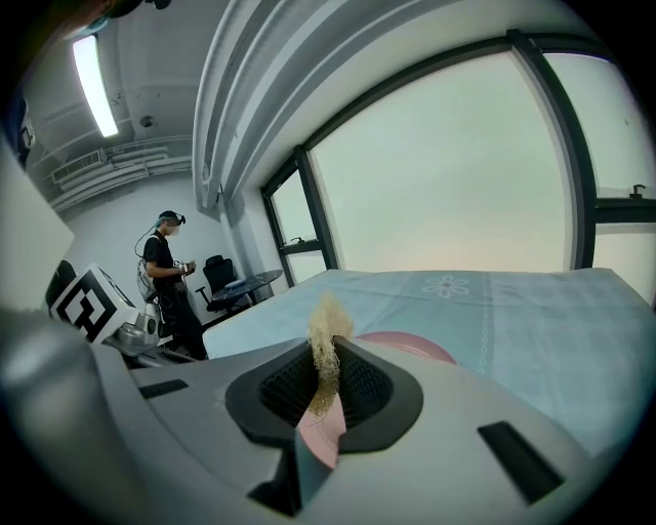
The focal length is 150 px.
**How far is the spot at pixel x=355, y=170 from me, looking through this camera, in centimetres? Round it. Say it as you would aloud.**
one hundred one centimetres

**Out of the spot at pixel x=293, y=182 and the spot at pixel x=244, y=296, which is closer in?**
the spot at pixel x=293, y=182

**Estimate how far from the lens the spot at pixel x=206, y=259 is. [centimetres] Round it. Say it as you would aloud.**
two hundred twenty-two centimetres

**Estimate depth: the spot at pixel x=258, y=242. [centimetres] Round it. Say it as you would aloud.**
one hundred eighty-nine centimetres

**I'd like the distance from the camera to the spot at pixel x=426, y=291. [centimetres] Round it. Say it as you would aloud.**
forty-four centimetres

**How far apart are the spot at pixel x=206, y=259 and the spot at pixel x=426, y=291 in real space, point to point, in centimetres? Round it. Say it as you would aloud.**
two hundred ninety-seven centimetres

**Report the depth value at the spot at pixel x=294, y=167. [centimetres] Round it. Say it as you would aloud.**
one hundred thirty-five centimetres

